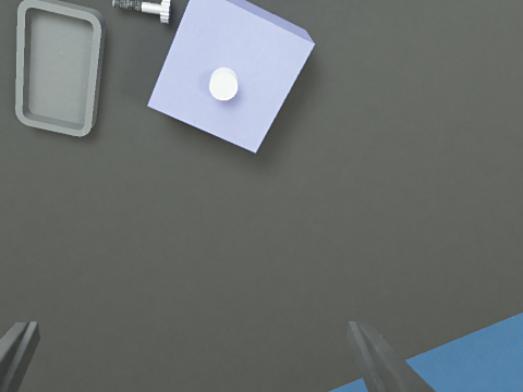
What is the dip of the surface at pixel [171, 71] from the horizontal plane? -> 0°
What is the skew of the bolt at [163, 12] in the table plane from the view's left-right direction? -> 11°
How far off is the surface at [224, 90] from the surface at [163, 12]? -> 0.086 meters
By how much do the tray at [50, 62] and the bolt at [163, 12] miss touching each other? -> 0.015 meters
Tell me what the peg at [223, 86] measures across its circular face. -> 0.021 meters
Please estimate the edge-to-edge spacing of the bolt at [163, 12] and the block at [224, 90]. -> 0.010 meters
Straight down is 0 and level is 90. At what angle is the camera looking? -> 30°
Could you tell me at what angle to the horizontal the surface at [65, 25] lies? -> 0°
